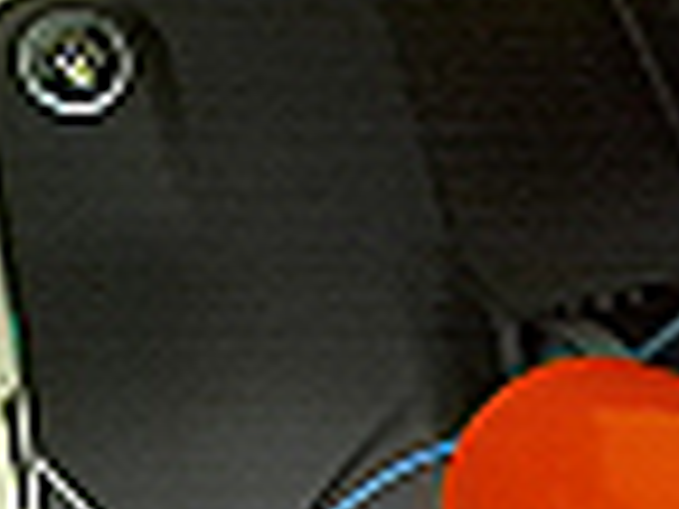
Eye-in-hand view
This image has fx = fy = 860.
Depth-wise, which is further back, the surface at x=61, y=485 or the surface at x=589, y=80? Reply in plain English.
It would be the surface at x=589, y=80.
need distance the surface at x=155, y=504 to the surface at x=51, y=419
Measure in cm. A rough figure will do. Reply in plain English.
Straight line: 6 centimeters.
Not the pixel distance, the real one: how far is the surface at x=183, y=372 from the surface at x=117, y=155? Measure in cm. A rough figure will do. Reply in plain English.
Looks like 11 centimeters.
